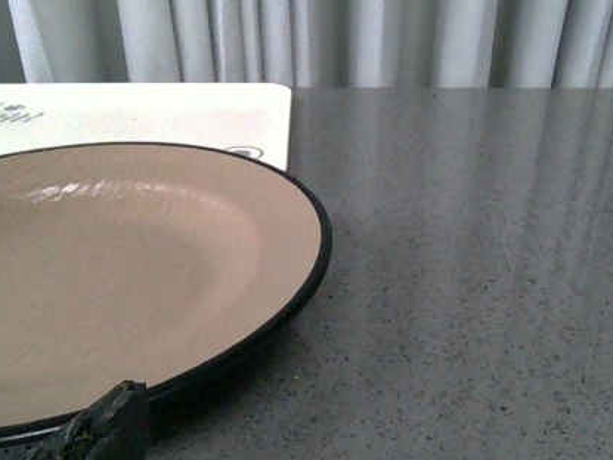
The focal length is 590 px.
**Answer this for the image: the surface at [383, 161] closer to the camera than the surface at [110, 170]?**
No

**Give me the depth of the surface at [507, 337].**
About 0.258 m

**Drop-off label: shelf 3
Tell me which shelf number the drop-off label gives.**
The drop-off label gives shelf 3.

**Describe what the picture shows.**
A shallow beige plate with a black rim sits on a speckled grey surface, with a pale board or mat behind it and a light grey curtain in the background.

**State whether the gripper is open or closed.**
Can't tell; too little of it is visible.

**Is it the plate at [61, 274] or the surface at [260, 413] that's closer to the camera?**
The surface at [260, 413]

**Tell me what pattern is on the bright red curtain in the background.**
The curtain is pale grey, not red.

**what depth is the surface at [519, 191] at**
About 0.407 m

